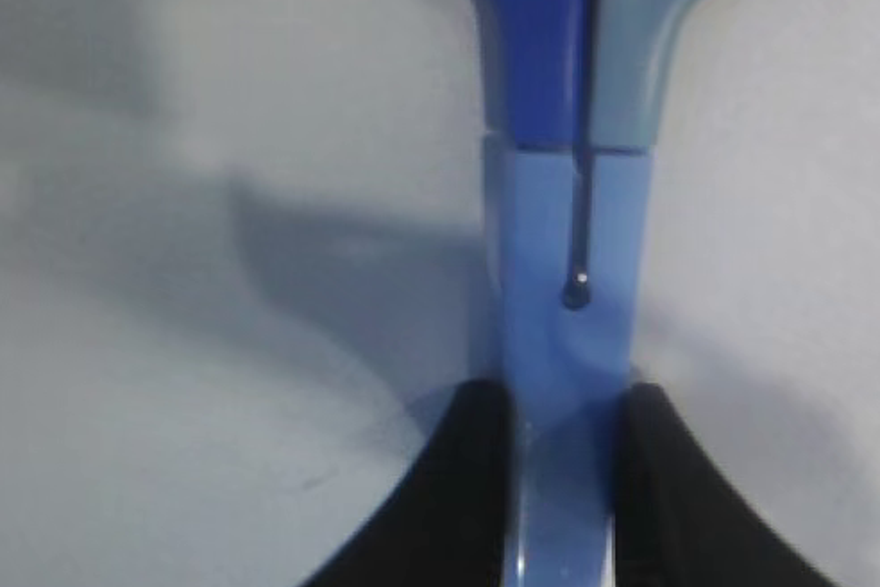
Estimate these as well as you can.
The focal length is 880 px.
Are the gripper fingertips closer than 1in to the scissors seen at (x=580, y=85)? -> no
